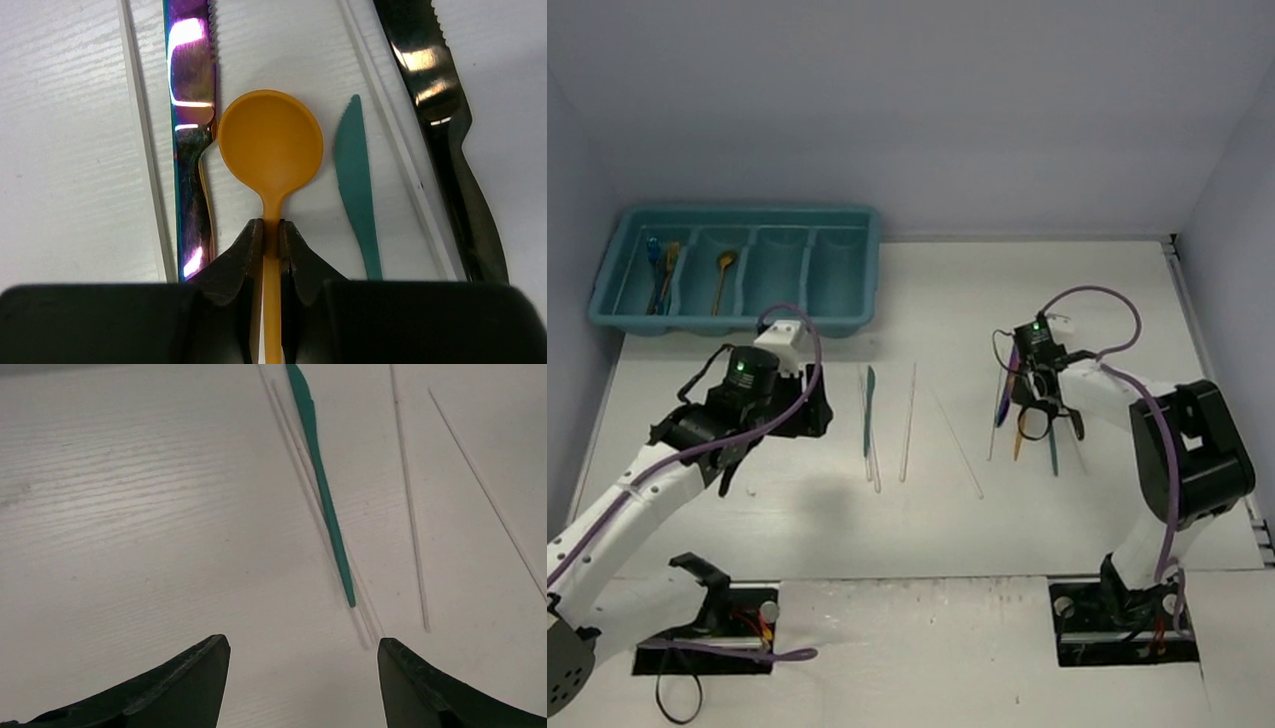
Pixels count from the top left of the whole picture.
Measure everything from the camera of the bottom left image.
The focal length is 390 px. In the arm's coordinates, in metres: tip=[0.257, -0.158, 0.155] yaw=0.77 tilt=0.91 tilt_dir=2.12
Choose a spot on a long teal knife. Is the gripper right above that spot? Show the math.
Long teal knife: pixel (321, 473)
Going straight down, the gripper lands at: (257, 622)
Error right in the picture ≈ 0.045 m
Error up in the picture ≈ 0.110 m
Picture right, in the arm's axes = (cos(yaw), sin(yaw)) = (cos(0.77), sin(0.77)) = (0.718, 0.696)
Picture up, in the arm's axes = (-sin(yaw), cos(yaw)) = (-0.696, 0.718)
Move = error right * picture right + error up * picture up = 0.045 * (0.718, 0.696) + 0.110 * (-0.696, 0.718) = (-0.044, 0.110) m
Goal = tip + move = (0.257, -0.158) + (-0.044, 0.110) = (0.213, -0.048) m
Length of the move = sqrt((-0.044)^2 + 0.110^2) = 0.118 m
Lined up (within 0.02 m)? 0.118 >= 0.02, so no
